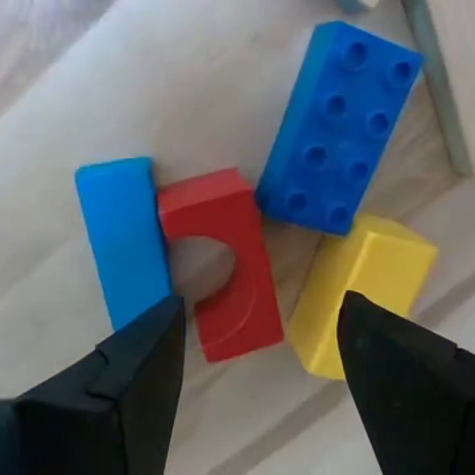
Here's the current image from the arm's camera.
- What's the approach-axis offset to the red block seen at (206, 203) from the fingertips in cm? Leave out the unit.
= 3
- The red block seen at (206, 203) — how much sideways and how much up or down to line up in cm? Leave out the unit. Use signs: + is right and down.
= -1, -2
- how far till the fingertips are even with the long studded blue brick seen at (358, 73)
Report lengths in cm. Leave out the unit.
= 4
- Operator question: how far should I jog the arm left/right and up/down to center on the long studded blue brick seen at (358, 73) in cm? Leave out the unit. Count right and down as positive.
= 3, -6
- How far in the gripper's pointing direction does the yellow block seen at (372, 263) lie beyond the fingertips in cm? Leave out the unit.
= 4
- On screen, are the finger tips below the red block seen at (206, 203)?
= yes
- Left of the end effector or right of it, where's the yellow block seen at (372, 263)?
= right
